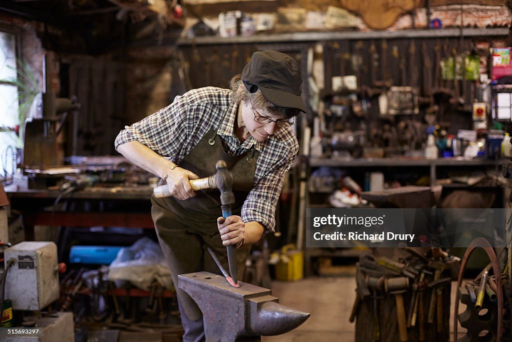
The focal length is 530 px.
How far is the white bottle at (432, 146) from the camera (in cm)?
564.1
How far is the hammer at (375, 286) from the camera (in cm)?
324.8
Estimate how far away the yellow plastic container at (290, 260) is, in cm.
544.5
